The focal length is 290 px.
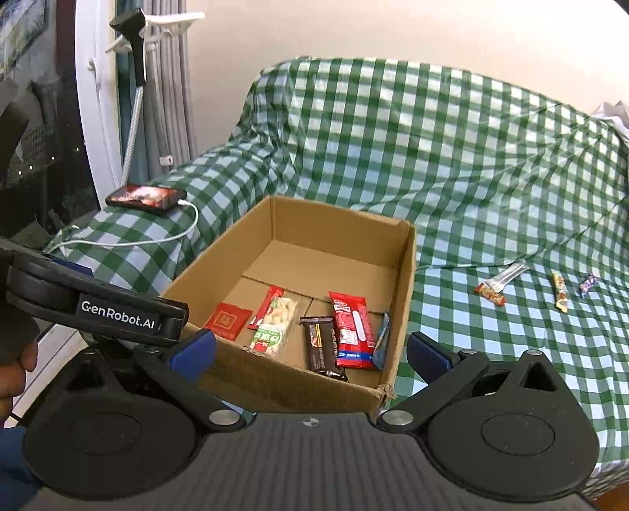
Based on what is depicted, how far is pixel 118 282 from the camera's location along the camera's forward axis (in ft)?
1.127

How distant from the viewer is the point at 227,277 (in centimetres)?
46.0

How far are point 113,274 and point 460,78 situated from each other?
867 mm

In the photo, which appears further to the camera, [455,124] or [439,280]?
[455,124]

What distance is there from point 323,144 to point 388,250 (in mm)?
387

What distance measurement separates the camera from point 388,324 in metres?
0.424

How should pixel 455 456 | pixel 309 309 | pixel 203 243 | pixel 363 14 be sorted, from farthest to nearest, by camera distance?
pixel 363 14 → pixel 203 243 → pixel 309 309 → pixel 455 456

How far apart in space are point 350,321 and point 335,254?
0.637 feet

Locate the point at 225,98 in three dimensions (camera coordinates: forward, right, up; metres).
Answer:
(0.945, -0.323, 0.617)

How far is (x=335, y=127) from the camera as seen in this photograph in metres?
0.726

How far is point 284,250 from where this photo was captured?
574 mm

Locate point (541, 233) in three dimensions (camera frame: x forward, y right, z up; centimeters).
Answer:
(58.1, 58.8, 7.6)

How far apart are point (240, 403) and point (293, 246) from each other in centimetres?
33.4

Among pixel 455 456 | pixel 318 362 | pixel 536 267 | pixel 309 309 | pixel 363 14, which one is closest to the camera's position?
pixel 455 456

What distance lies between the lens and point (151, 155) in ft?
2.756

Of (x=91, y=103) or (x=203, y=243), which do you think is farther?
(x=91, y=103)

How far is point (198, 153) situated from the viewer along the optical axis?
1.109 meters

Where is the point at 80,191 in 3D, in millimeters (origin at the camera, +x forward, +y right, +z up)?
(924, -969, 300)

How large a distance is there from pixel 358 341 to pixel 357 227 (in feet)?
0.733

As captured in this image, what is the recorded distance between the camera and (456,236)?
0.638 metres

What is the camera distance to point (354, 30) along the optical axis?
69.1 centimetres

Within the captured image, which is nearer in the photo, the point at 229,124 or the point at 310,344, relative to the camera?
the point at 310,344

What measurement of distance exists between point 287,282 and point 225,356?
0.762ft
